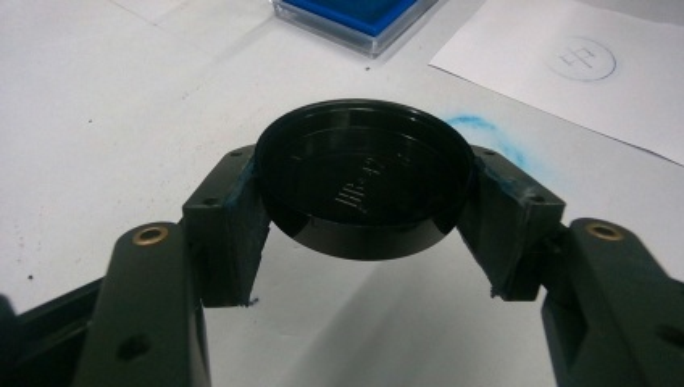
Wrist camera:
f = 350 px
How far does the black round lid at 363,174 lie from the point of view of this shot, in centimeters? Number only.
11.4
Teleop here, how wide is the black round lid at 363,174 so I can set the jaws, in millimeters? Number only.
58
